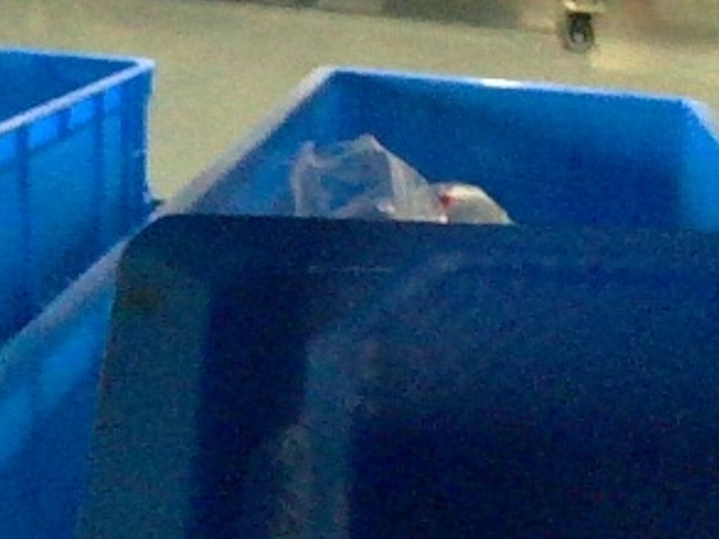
camera-to-point at (281, 407) distance = 92 mm
distance from the point at (77, 222) to the point at (40, 225) = 69 mm
nearer the camera, the point at (277, 331) or the point at (77, 222) = the point at (277, 331)
the point at (40, 225) distance to camera = 741 mm
the point at (405, 119) depth = 917 mm
the point at (446, 301) to the point at (277, 331) straight line = 18 mm
lens-to-point at (446, 301) distance = 92 mm
Euclidean the point at (139, 252)–the point at (405, 119) = 825 mm
